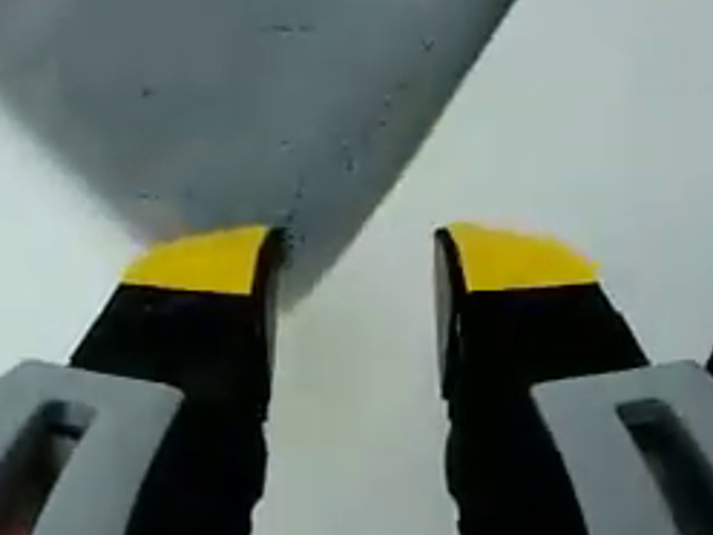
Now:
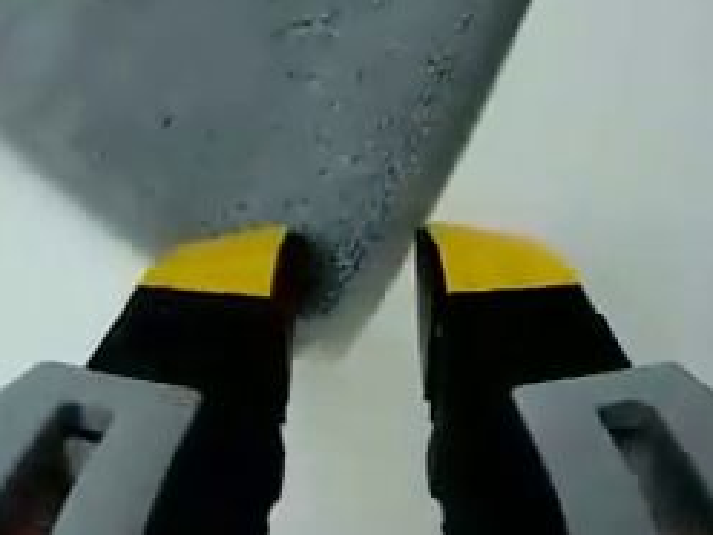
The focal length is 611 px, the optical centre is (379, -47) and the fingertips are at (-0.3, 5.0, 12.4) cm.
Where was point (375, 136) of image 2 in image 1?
[336, 131]
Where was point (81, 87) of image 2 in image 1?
[72, 54]
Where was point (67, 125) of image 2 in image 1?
[54, 85]
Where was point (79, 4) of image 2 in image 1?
out of view
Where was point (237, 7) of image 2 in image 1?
[222, 7]
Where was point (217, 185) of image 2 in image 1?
[189, 155]
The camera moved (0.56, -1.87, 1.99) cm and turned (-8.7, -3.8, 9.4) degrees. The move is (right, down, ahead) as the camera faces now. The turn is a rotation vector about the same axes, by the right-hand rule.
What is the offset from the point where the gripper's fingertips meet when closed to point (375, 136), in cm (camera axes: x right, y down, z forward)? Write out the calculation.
In image 1: (336, 131)
Lens distortion: small
Without the rotation = (336, 131) rotated by (8.7, 3.8, -9.4) degrees = (398, 35)
Parallax in y = 35 - 136 = -101 px
Pixels from centre = 35 - (-47) = 82 px
Depth = (focal length * move down - pixels from centre * move ahead) / parallax = (611 * (-1.87) - 82 * 1.99) / (-101) = (-1142.57 - 163.18) / (-101) = -1305.75 / (-101) = 12.9 cm
Right of the camera = (x - centre x) * depth / focal length = (375 - 379) * 12.9 / 611 = -0.1 cm
Down from the camera = (y - centre y) * depth / focal length = (136 - (-47)) * 12.9 / 611 = 3.9 cm
From the fingertips = (right, down, depth) - fingertips = (-0.1, 3.9, 12.9) - (-0.3, 5.0, 12.4) = (0.2, -1.1, 0.5) cm
Is that point where the fingertips would close? maybe
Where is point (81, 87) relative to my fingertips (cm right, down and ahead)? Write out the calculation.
In image 1: (72, 54)
Lens distortion: large, but it mostly cancels out here
Without the rotation = (72, 54) rotated by (8.7, 3.8, -9.4) degrees = (138, 2)
Parallax in y = 2 - 87 = -85 px
Pixels from centre = 2 - (-47) = 49 px
Depth = (focal length * move down - pixels from centre * move ahead) / parallax = (611 * (-1.87) - 49 * 1.99) / (-85) = (-1142.57 - 97.51) / (-85) = -1240.08 / (-85) = 14.6 cm
Right of the camera: about -7.9 cm
Down from the camera: about 3.6 cm
From the fingertips = (right, down, depth) - fingertips = (-7.9, 3.6, 14.6) - (-0.3, 5.0, 12.4) = (-7.6, -1.4, 2.2) cm
Is that point where the fingertips would close? no
